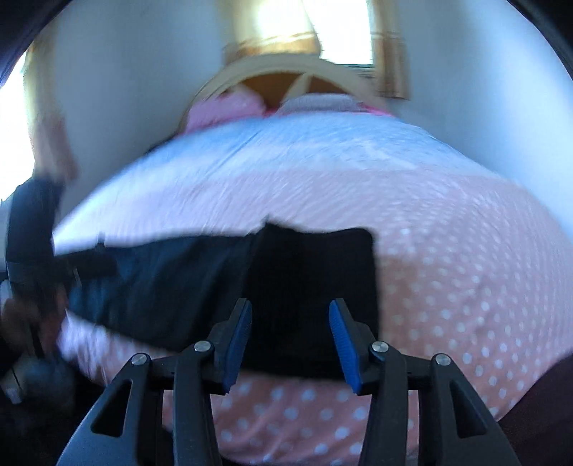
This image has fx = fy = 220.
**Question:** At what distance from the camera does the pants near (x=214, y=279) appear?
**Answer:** 213 mm

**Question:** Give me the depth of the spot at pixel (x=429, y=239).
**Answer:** 213 mm

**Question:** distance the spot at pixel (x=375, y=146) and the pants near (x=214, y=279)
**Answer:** 566 mm

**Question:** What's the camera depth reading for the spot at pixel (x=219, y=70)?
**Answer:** 1369 mm

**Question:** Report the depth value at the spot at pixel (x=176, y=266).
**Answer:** 226 mm

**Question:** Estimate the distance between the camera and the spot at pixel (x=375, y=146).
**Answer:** 550 mm

